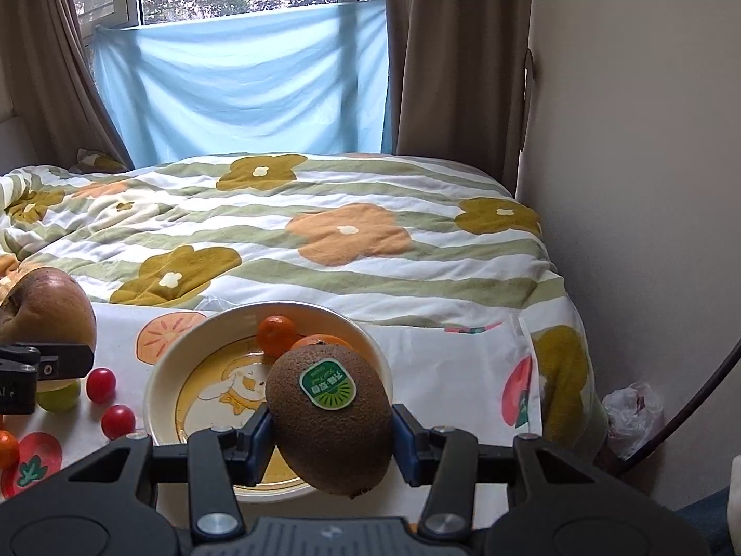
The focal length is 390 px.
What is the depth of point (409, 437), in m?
0.11
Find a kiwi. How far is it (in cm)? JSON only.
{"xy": [341, 451], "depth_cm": 11.8}
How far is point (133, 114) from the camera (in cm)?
145.0
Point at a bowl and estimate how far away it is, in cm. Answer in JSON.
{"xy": [208, 355], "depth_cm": 36.1}
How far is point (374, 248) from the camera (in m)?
0.84
